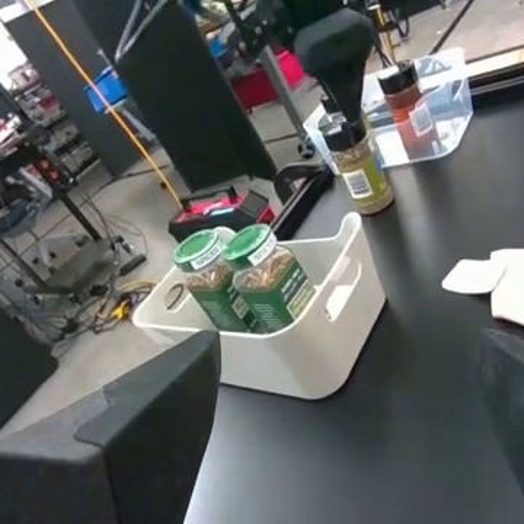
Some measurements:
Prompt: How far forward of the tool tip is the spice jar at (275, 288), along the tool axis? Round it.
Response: about 24 cm

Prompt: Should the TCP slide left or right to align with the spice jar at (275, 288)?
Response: left

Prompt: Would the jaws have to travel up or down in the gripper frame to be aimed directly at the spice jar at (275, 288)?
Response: down

